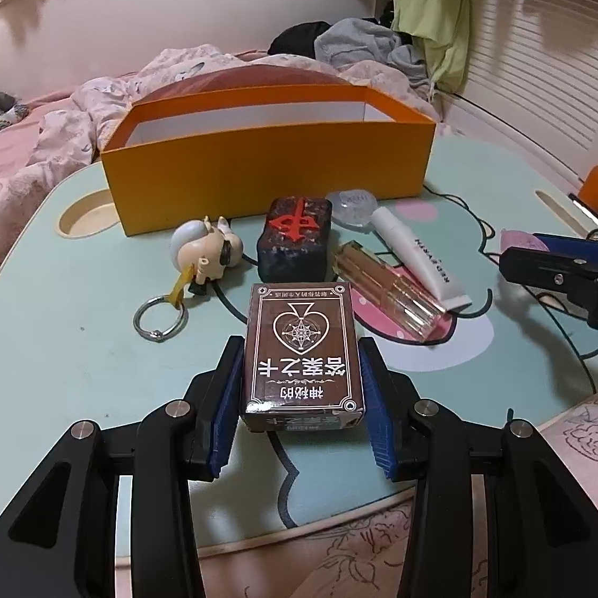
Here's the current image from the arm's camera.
Is the lip gloss at pixel (396, 294) to the left or right of the orange box at pixel (195, 155) in the image? -> right
Is the 0.9 centimetres finger gap too small to fit the lip gloss at pixel (396, 294)? -> yes
Picture-wise, does getting the lip gloss at pixel (396, 294) to the orange box at pixel (195, 155) require moving it down or up? -> up
